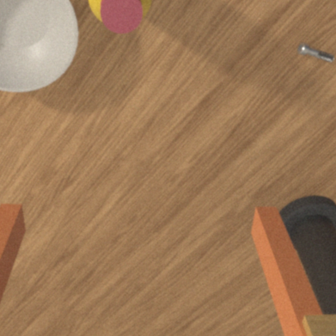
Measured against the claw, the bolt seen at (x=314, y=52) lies right.
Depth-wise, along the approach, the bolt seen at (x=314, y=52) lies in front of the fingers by 334 millimeters.
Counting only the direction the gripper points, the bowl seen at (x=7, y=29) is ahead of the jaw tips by 316 millimeters.
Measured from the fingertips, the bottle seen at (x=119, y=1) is 208 millimeters away.
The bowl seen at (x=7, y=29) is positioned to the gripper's left.
